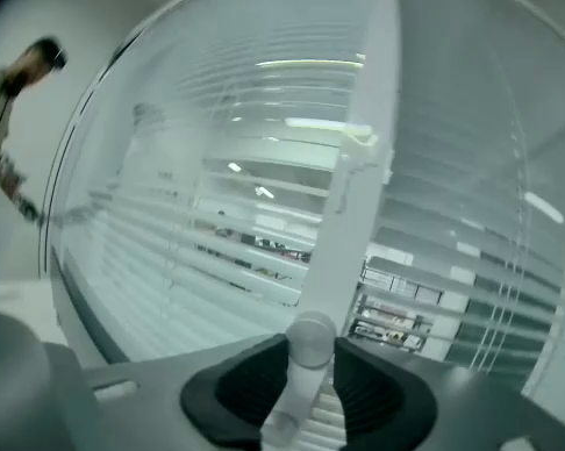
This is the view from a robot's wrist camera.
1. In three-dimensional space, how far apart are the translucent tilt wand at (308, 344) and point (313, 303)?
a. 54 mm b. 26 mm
b
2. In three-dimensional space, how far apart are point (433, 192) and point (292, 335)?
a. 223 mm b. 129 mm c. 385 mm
b
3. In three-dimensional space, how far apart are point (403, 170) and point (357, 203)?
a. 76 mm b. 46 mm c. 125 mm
b
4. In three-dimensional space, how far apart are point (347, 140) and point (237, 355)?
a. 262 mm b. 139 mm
b
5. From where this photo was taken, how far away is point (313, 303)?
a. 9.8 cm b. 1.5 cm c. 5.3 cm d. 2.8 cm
a
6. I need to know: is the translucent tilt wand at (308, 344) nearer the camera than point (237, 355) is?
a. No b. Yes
a
